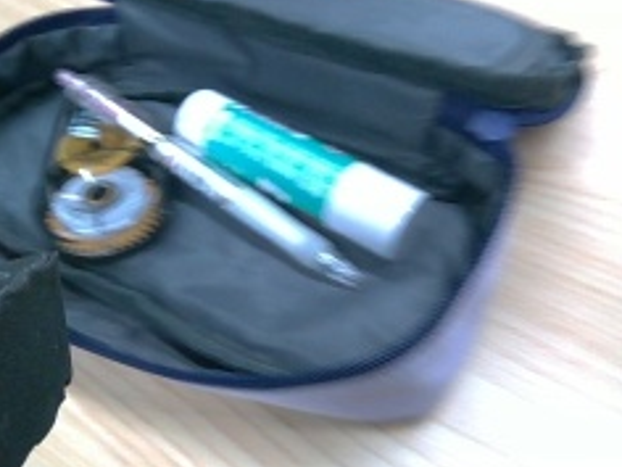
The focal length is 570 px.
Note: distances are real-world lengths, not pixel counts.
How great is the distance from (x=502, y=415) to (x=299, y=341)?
0.07 meters

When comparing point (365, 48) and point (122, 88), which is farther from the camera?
point (122, 88)

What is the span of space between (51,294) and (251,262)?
12.2 cm

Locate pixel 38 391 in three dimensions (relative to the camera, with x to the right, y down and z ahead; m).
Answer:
(-0.039, 0.022, 0.080)

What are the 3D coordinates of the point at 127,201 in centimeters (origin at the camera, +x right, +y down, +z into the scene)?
(-6.7, -1.2, 20.8)

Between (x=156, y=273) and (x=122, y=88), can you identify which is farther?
(x=122, y=88)

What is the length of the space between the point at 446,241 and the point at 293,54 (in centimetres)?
8.9

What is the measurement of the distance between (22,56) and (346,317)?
17.9cm

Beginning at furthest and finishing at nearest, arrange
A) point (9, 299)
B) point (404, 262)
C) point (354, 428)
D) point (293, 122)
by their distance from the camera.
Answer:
point (293, 122) → point (404, 262) → point (354, 428) → point (9, 299)

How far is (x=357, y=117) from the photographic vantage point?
21.4 centimetres

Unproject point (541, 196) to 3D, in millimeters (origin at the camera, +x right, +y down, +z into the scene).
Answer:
(86, -14, 215)

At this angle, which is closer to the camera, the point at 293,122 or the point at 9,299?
the point at 9,299

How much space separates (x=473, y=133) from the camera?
18.9cm

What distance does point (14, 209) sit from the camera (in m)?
0.22

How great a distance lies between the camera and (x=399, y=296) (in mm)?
191

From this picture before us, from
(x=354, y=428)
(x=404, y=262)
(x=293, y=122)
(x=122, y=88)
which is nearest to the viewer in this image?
(x=354, y=428)

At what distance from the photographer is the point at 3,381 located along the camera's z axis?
0.07 m

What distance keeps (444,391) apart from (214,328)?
0.08 metres

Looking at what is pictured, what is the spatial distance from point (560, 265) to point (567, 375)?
0.130 ft

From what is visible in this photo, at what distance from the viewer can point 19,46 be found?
0.784 feet

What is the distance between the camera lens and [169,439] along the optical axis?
181 millimetres

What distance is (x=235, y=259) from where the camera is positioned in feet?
0.68

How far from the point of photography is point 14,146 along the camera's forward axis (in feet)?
0.78
